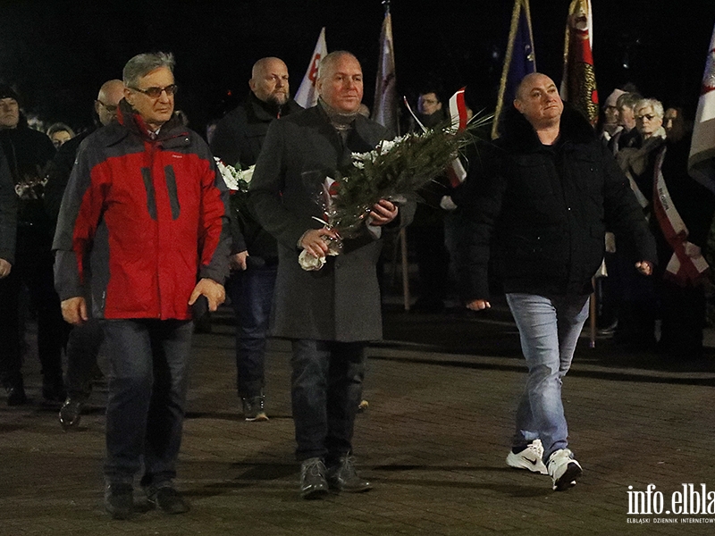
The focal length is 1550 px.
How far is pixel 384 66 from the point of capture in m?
17.0

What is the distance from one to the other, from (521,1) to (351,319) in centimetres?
704

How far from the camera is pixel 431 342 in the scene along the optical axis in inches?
580

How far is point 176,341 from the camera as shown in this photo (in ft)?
24.6

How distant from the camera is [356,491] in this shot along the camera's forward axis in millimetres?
7863

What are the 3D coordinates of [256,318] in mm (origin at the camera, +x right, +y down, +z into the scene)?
(-663, 333, 10223)

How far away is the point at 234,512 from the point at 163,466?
0.42m

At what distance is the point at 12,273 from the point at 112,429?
165 inches

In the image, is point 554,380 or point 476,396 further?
point 476,396

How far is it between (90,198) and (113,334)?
65 centimetres

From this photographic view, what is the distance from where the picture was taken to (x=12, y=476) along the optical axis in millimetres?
8441

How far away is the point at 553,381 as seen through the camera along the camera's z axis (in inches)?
316

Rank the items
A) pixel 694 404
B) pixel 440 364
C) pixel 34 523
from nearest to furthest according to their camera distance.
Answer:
pixel 34 523, pixel 694 404, pixel 440 364

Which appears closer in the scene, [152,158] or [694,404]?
[152,158]

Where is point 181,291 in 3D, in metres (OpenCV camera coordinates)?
(-0.83, 0.11, 7.33)

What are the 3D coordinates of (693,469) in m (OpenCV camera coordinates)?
(1.82, 1.09, 8.35)

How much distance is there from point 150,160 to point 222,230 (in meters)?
0.51

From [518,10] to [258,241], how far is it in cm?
517

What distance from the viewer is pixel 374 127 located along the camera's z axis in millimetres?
8062

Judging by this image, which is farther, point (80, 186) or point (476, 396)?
point (476, 396)

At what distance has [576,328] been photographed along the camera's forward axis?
8.27 meters

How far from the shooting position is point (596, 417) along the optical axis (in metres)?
10.1

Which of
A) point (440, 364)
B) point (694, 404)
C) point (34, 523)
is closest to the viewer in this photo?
point (34, 523)
